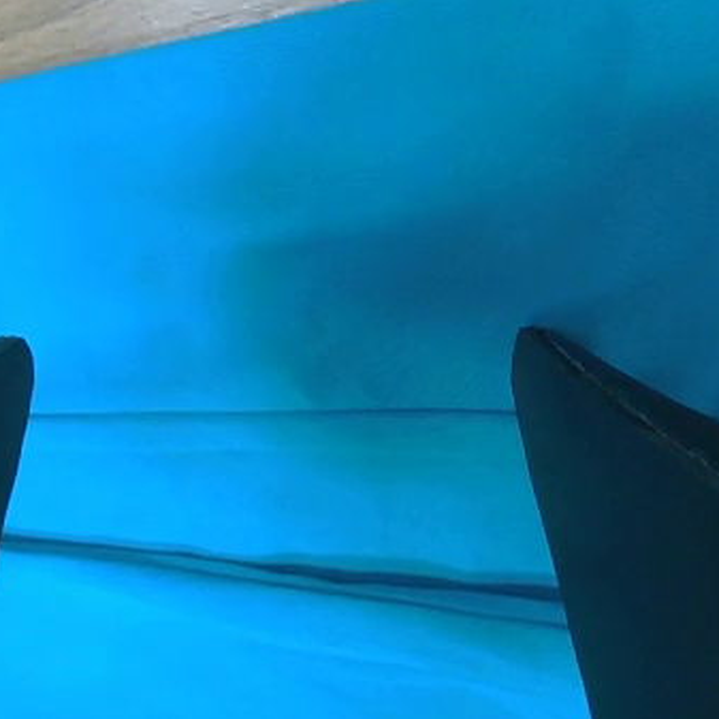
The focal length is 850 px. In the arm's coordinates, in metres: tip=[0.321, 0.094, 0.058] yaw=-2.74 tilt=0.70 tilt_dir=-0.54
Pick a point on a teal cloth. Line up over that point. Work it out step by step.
Teal cloth: at (267, 246)
Going straight down, the gripper lands at: (330, 300)
Error right in the image ≈ -0.013 m
Error up in the image ≈ 0.010 m
Image right, in the arm's axes = (cos(yaw), sin(yaw)) = (cos(-2.74), sin(-2.74)) = (-0.920, -0.391)
Image up, in the arm's axes = (-sin(yaw), cos(yaw)) = (0.391, -0.920)
Move = error right × image right + error up × image up = -0.013 × (-0.920, -0.391) + 0.010 × (0.391, -0.920) = (0.016, -0.004) m
Goal = tip + move = (0.321, 0.094) + (0.016, -0.004) = (0.337, 0.090) m
Length of the move = √(0.016² + (-0.004)²) = 0.016 m
Lined up before moving (within 0.02 m)? 0.016 < 0.02, so yes
